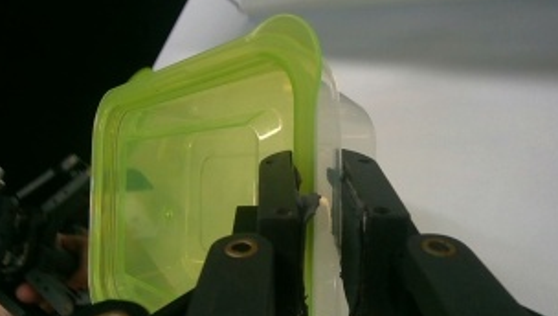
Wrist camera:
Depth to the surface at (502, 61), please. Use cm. 18.8 centimeters.
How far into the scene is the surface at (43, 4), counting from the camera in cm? 100.6 centimeters.
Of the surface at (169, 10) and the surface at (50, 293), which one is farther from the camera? The surface at (169, 10).
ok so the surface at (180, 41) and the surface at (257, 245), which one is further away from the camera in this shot The surface at (180, 41).
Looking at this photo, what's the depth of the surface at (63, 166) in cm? 33.1 centimeters.
